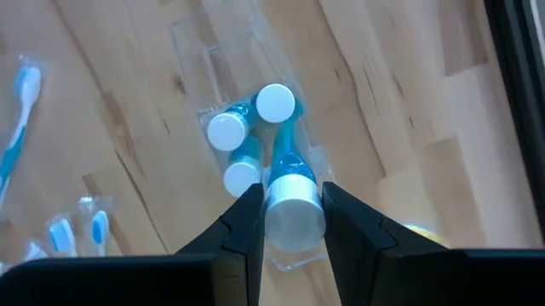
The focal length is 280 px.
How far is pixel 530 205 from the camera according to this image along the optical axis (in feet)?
0.882

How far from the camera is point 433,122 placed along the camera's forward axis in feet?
0.836

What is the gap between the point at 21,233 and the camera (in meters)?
0.277

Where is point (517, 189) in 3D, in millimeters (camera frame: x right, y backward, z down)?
(240, -266, 39)

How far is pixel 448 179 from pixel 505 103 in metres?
0.085

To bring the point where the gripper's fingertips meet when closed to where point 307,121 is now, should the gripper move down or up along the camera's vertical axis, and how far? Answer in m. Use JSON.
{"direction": "up", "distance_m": 0.045}

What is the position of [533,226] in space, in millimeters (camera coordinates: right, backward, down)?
(262, -273, 76)

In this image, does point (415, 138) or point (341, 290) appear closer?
point (341, 290)

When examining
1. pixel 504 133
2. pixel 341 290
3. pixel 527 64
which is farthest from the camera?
pixel 504 133

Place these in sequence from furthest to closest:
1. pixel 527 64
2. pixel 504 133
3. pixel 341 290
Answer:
pixel 504 133 → pixel 527 64 → pixel 341 290

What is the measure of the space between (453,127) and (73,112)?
355mm

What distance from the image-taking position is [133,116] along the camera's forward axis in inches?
10.10

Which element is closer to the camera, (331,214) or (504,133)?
(331,214)

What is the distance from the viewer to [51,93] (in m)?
0.253

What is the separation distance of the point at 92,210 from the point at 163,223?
0.236 feet

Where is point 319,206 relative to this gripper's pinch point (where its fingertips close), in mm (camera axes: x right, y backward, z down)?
(5, 18, 0)

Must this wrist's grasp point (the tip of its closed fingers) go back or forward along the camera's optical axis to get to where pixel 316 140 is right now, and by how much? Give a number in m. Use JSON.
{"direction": "forward", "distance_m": 0.150}

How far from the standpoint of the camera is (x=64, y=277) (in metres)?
0.034

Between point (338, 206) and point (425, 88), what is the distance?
0.217 m

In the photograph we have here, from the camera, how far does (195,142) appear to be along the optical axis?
10.26 inches

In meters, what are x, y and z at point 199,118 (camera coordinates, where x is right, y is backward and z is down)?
(-0.066, -0.256, -0.029)

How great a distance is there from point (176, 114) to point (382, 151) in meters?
0.196

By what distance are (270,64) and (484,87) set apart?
7.69 inches

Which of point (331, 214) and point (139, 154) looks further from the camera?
point (139, 154)

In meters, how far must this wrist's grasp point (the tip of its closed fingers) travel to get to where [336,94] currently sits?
0.166

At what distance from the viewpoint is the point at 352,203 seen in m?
0.085

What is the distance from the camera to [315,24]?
0.790 feet
